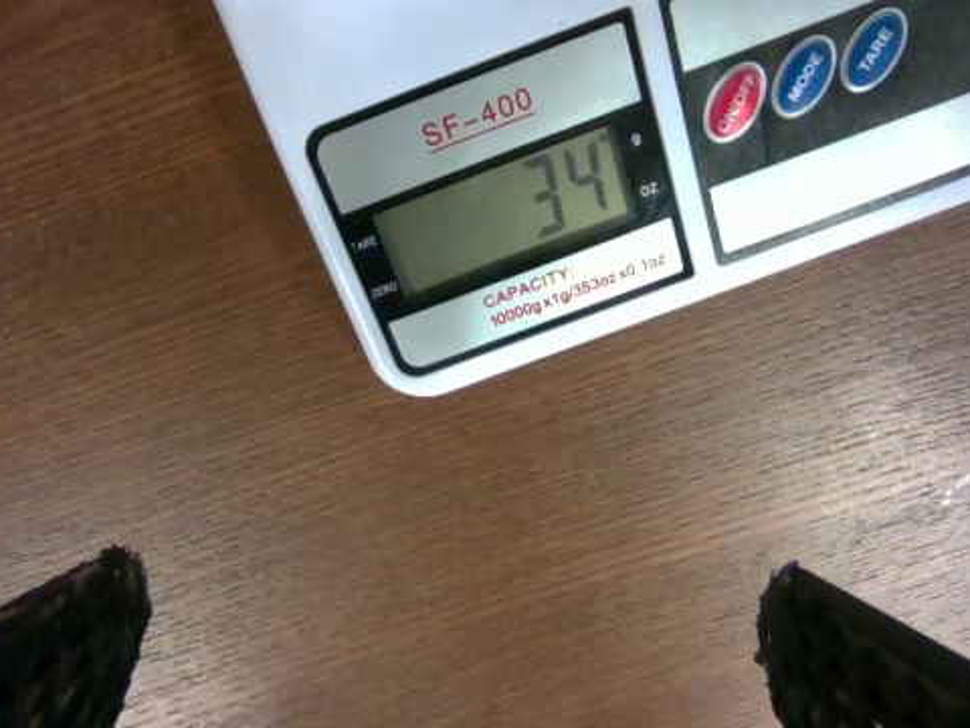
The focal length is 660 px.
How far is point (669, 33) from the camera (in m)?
0.128
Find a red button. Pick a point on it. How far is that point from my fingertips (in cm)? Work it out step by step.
Where the fingertips would meet: pixel (459, 599), depth ≈ 9.5 cm
Red button: pixel (736, 100), depth ≈ 13.4 cm
Forward = object depth − fingertip depth = 13.4 − 9.5 = 3.9 cm
Right of the fingertips ≈ 5.6 cm
Down from the fingertips ≈ -8.8 cm
Straight-line distance = √(forward² + right² + down²) = √(3.9² + 5.6² + (-8.8)²) = 11.1 cm
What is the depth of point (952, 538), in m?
0.179
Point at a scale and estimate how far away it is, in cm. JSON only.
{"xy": [570, 162], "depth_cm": 13.6}
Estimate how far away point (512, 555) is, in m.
0.177
